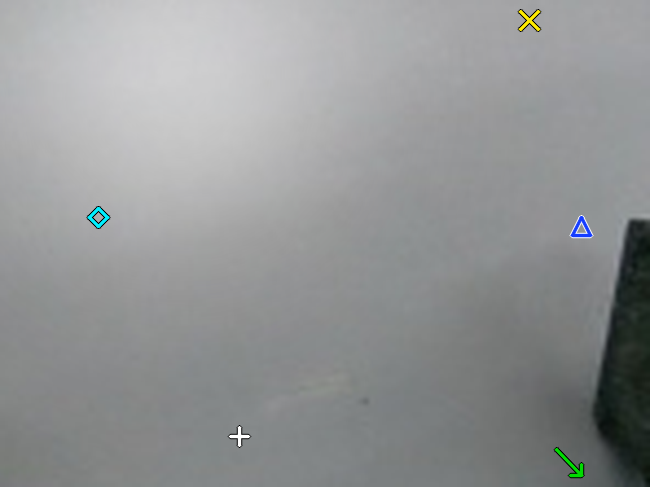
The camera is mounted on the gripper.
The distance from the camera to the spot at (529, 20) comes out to 136 mm.
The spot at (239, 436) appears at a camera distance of 103 mm.
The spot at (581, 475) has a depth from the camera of 108 mm.
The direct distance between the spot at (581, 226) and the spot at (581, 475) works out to 31 mm.
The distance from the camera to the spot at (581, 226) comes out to 122 mm.
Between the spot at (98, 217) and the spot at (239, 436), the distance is 31 mm.
